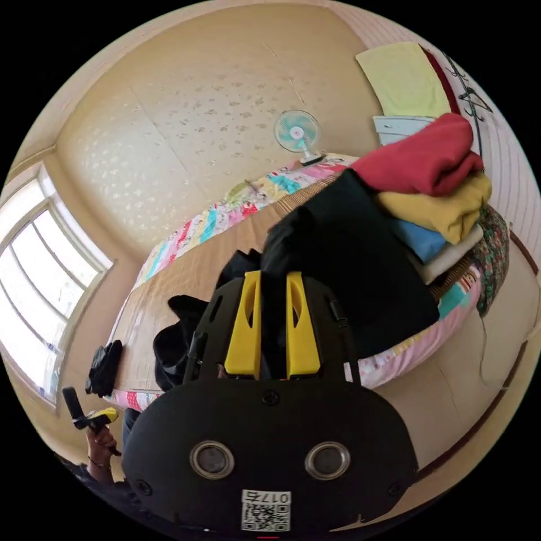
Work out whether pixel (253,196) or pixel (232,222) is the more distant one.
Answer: pixel (253,196)
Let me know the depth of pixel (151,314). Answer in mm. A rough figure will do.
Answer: 649
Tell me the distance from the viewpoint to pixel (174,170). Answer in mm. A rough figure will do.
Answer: 1181
